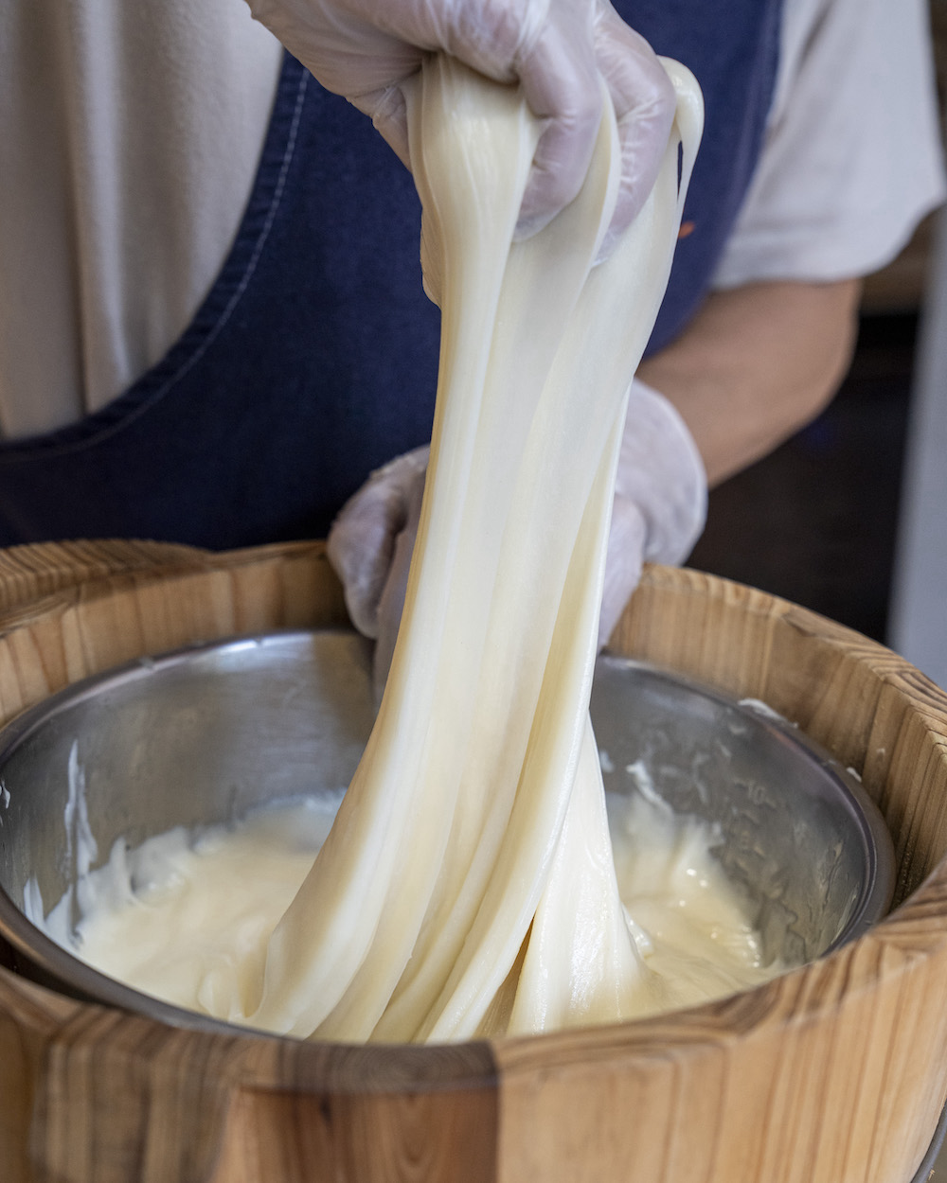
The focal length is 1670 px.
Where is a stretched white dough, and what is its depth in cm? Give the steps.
Pixel: (496, 618)
Opposite edges: (439, 1036), (517, 93)
Size in pixels = √((517 − 439)² + (1036 − 93)²) = 946 px
Physical size ≈ 38.0 cm
Depth = focal length × physical size / size in pixels = 1670 × 38.0 / 946 = 67.1 cm
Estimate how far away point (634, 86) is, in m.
0.641
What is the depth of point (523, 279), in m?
0.654
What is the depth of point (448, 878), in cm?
69.1
